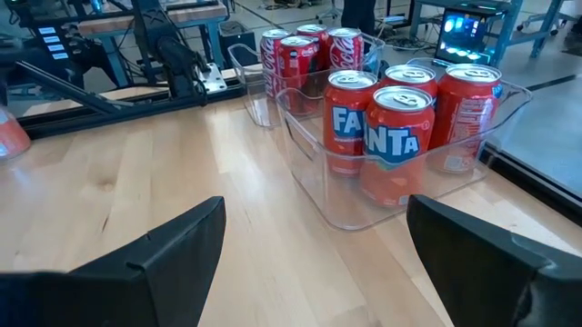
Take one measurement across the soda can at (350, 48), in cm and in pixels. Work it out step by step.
Actual span ≈ 5.9 cm
Opposite edges: (327, 47), (363, 49)
Span in the image = √((363 − 327)² + (49 − 47)²) = 36 px
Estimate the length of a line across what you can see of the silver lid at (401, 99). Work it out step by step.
Actual span ≈ 5.4 cm
Opposite edges: (374, 99), (431, 99)
Span in the image = 431 − 374 = 57 px
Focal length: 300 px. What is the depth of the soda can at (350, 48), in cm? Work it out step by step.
Depth = focal length × actual span ÷ span in the image = 300 × 5.9 ÷ 36 = 49.2 cm
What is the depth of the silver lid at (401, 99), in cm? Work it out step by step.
Depth = focal length × actual span ÷ span in the image = 300 × 5.4 ÷ 57 = 28.4 cm
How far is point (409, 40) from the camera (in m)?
3.656
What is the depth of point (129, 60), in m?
2.104
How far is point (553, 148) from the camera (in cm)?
175.9
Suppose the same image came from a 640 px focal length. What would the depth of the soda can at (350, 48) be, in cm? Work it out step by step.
Depth = focal length × actual span ÷ span in the image = 640 × 5.9 ÷ 36 = 104.9 cm
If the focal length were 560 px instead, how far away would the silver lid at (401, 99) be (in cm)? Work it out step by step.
Depth = focal length × actual span ÷ span in the image = 560 × 5.4 ÷ 57 = 53.1 cm
